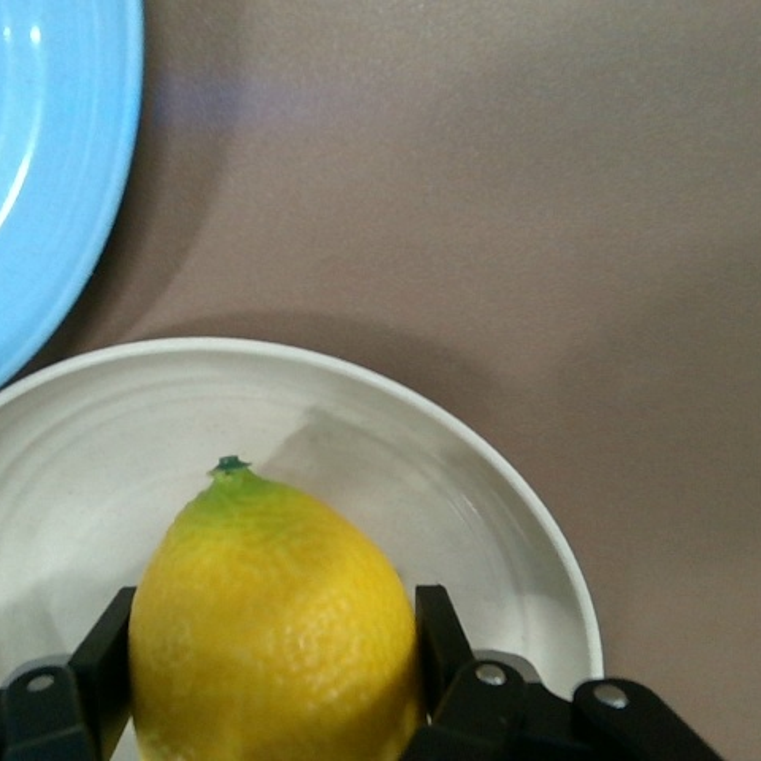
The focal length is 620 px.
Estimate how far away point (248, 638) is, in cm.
11.1
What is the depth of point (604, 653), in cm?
18.5
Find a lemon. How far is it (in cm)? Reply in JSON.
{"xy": [276, 650], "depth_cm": 11.0}
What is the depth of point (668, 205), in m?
0.142
